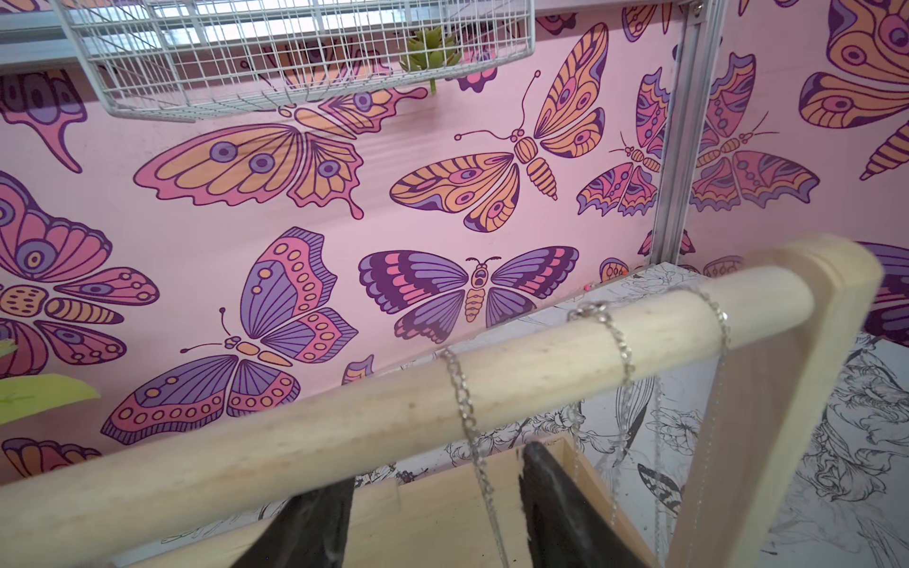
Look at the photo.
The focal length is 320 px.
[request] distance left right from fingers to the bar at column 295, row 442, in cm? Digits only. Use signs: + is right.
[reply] -3.0
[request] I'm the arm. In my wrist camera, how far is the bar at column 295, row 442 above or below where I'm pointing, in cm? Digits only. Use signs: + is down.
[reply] -3.0
